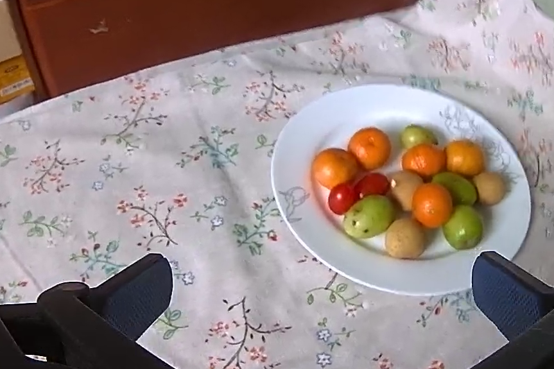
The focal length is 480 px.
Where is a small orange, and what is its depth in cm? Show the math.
Position in the image: (370, 146)
Edges: (357, 130), (385, 164)
Size in the image = sqrt((385 - 357)^2 + (164 - 130)^2) = 44 px
Physical size: about 3.3 cm
Distance from the camera = focal length * physical size / size in the image = 480 * 3.3 / 44 = 36.0 cm
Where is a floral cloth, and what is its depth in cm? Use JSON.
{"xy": [103, 175], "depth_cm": 35.5}
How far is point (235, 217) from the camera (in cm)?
33.9
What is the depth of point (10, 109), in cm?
50.4
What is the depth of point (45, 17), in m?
0.338
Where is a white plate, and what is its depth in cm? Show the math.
Position in the image: (327, 123)
Edges: (272, 160), (530, 219)
Size in the image = sqrt((530 - 272)^2 + (219 - 160)^2) = 265 px
Physical size: about 20.5 cm
Distance from the camera = focal length * physical size / size in the image = 480 * 20.5 / 265 = 37.1 cm
